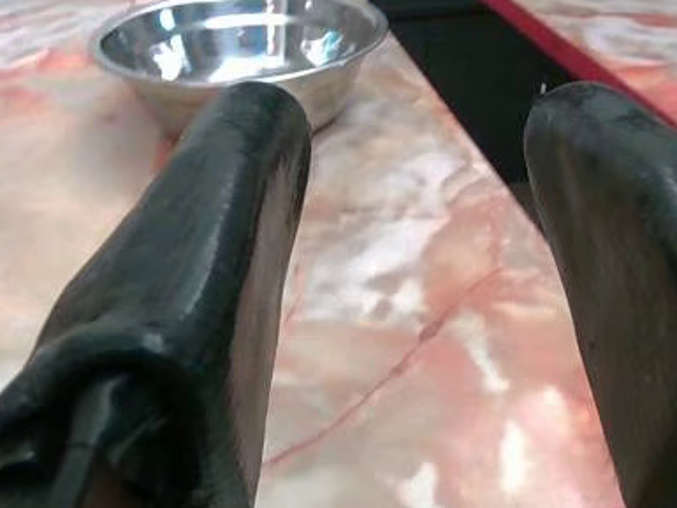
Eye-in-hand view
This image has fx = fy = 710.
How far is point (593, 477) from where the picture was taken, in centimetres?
Roughly 19.5 cm from the viewpoint.

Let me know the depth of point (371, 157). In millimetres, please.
Roughly 351 mm from the viewpoint.

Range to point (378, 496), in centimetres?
I'd estimate 19.5 cm.

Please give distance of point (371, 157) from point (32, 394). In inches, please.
Roughly 11.6 in in a straight line.

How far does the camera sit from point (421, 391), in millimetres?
224 mm, roughly.

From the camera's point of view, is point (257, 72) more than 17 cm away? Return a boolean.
True

